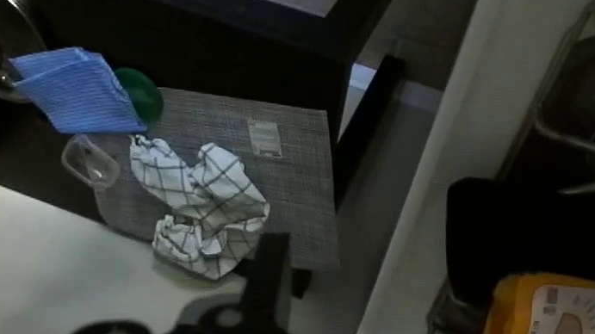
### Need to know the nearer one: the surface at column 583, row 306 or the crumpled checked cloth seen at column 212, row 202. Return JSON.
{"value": "surface at column 583, row 306"}

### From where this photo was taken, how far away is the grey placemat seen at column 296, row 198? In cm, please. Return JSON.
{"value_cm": 95.7}

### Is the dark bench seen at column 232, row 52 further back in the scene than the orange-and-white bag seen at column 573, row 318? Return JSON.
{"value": true}

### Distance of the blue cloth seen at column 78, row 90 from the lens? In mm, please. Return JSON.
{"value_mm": 928}

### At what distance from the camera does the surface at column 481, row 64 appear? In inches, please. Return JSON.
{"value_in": 19.9}

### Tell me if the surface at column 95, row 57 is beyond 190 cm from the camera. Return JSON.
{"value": false}

